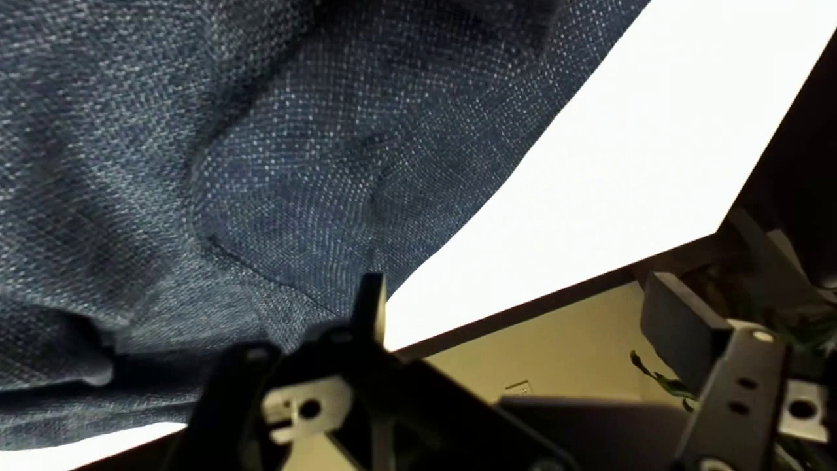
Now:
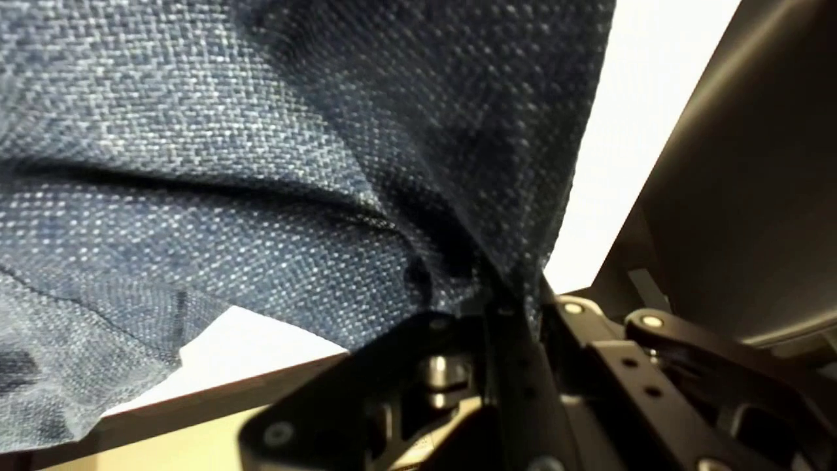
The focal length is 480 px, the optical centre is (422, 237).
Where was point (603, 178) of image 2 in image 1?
[736, 130]
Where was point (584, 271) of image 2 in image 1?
[710, 219]
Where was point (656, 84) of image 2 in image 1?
[795, 37]
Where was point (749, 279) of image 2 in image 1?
out of view
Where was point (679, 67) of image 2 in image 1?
[819, 18]
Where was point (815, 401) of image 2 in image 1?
on the gripper
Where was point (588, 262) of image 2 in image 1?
[715, 210]
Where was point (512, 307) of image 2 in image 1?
on the gripper
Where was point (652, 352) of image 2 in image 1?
on the gripper
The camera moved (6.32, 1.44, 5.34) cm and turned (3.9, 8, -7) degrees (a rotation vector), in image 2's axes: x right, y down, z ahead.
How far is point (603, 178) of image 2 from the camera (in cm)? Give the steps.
Same point in image 1: (736, 130)
Lens distortion: small
Without the rotation = (736, 130) rotated by (-3.9, -8, 7) degrees = (653, 202)
Disparity in x = 653 − 603 = 50 px
Pixels from centre = 653 − 422 = 231 px
Depth = (focal length × move right − pixels from centre × move ahead) ÷ disparity = (480 × 6.32 − 231 × 5.34) ÷ 50 = (3033.6 − 1233.54) ÷ 50 = 1800.06 ÷ 50 = 36.0 cm
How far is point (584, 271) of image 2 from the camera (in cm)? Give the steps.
Same point in image 1: (710, 219)
Lens distortion: small
Without the rotation = (710, 219) rotated by (-3.9, -8, 7) degrees = (624, 281)
Disparity in x = 624 − 584 = 40 px
Pixels from centre = 624 − 422 = 202 px
Depth = (focal length × move right − pixels from centre × move ahead) ÷ disparity = (480 × 6.32 − 202 × 5.34) ÷ 40 = (3033.6 − 1078.68) ÷ 40 = 1954.92 ÷ 40 = 48.9 cm
